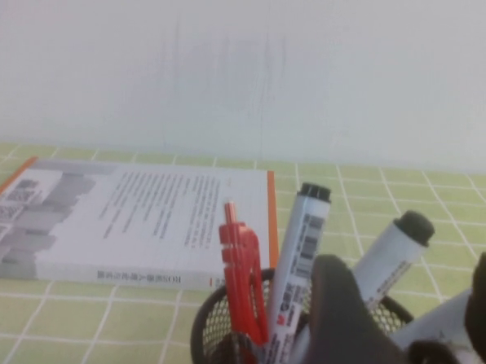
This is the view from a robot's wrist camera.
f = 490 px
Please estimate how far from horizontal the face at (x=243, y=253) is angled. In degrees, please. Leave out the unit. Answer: 58
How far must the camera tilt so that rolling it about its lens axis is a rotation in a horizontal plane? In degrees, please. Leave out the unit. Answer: 65
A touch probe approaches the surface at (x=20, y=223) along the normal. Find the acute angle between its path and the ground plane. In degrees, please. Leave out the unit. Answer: 89
